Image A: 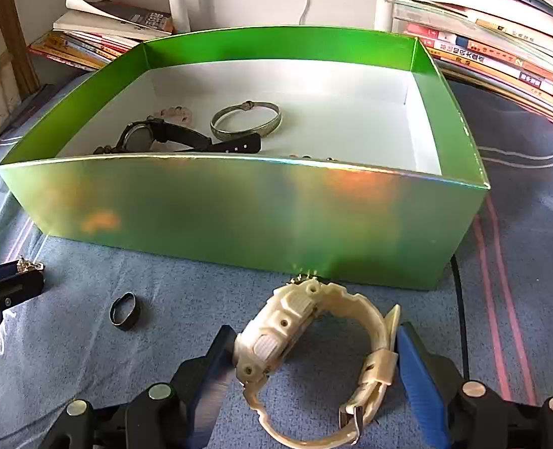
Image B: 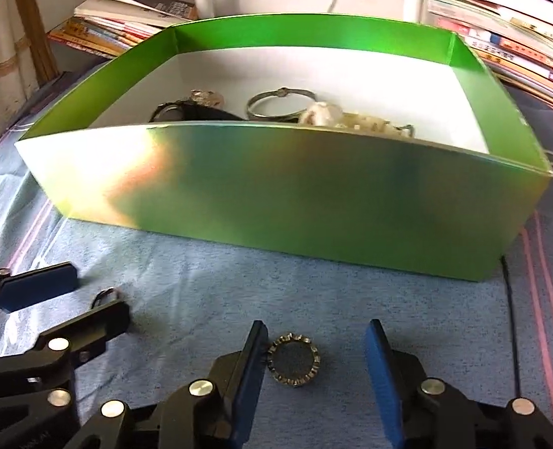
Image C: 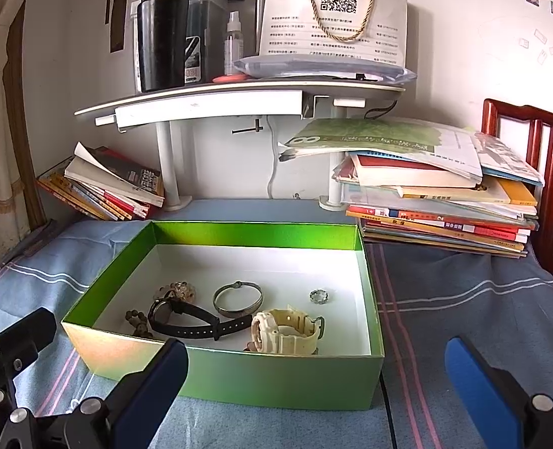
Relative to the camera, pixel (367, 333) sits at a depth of 0.254 metres.
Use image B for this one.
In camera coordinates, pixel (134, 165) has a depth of 0.129 metres.
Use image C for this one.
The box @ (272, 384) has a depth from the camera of 0.208 metres.
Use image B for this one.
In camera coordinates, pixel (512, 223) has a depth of 0.094 metres.
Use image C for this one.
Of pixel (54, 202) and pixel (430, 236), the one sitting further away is pixel (54, 202).
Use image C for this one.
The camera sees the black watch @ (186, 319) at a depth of 0.328 metres.
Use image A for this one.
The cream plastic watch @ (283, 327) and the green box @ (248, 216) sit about 0.049 metres from each other.
